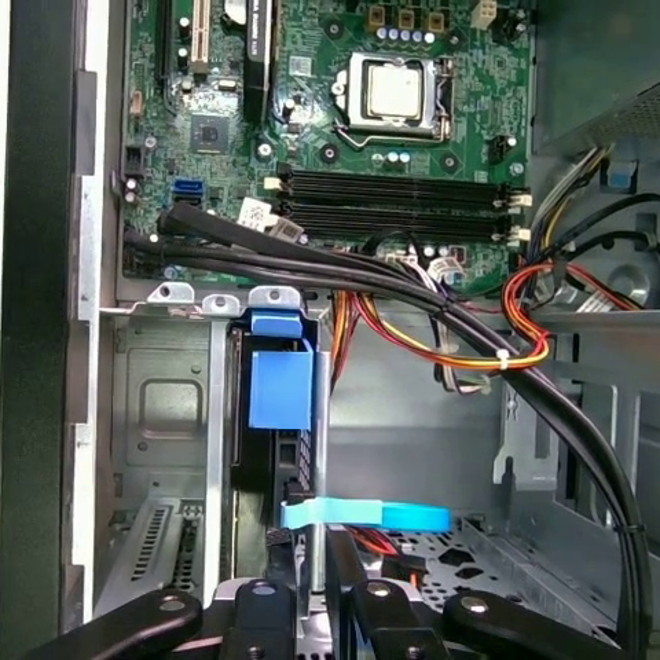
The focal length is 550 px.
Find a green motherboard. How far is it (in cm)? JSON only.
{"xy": [193, 131], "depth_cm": 31.4}
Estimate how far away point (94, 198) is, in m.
0.165
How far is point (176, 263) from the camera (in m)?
0.264
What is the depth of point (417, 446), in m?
0.350
